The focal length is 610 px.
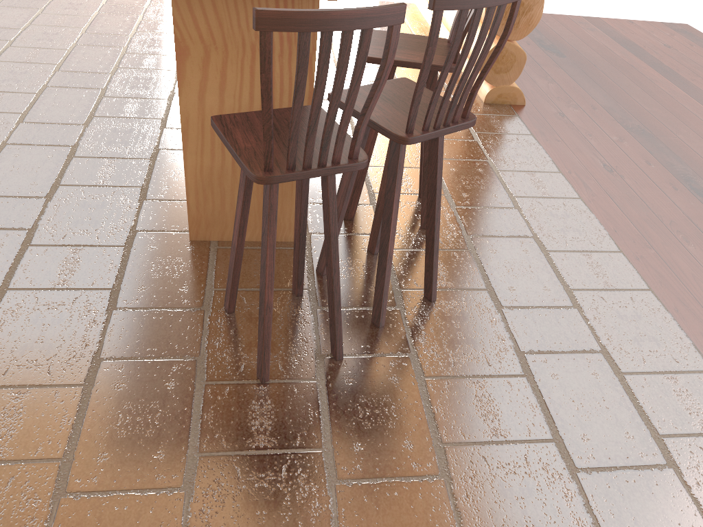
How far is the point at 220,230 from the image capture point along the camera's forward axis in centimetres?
284

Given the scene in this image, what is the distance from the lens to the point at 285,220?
9.35ft

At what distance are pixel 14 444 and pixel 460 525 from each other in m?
1.42

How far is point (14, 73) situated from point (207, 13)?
260 cm

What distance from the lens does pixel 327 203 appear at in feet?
6.50

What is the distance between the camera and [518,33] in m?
4.26

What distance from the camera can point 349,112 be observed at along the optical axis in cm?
170

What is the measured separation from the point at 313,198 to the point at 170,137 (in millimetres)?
1037

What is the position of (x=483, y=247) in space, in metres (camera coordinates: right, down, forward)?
(0.66, -0.08, 3.05)

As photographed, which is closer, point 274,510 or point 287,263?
point 274,510

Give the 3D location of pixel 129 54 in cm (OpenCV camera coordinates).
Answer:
(-168, -158, 461)

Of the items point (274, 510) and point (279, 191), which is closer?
point (274, 510)

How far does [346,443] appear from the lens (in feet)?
6.74

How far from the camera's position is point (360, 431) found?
2099mm

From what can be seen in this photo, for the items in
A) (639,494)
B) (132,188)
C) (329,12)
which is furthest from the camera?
(132,188)

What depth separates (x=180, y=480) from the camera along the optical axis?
1.89 meters

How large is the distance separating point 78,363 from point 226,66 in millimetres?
1249

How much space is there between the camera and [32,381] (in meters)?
2.13

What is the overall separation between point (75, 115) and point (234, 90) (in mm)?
1796

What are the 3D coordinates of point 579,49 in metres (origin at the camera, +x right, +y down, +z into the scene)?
(2.20, -2.07, 5.87)

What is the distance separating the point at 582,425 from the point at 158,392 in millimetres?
1530

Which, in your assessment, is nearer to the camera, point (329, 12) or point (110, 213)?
point (329, 12)

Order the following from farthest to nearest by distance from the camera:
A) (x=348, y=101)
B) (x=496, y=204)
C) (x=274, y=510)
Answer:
(x=496, y=204) > (x=274, y=510) > (x=348, y=101)
